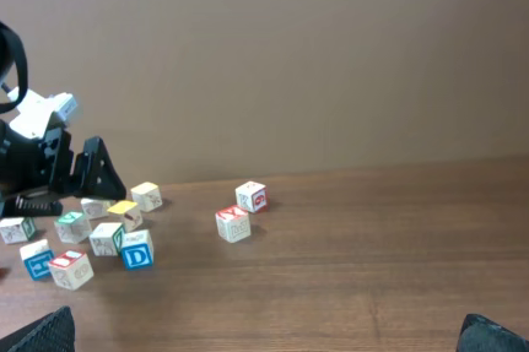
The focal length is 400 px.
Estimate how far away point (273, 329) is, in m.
0.340
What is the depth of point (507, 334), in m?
0.079
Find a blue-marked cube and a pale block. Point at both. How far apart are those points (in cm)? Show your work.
Blue-marked cube: at (138, 243), depth ≈ 43.7 cm
Pale block: at (69, 266), depth ≈ 41.3 cm
Offset across the image ≈ 6.8 cm
Depth offset = 43.7 − 41.3 = 2.4 cm
Distance = √(offset across the image² + depth offset²) = √(6.8² + 2.4²) = 7.2 cm
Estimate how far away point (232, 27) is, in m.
0.544
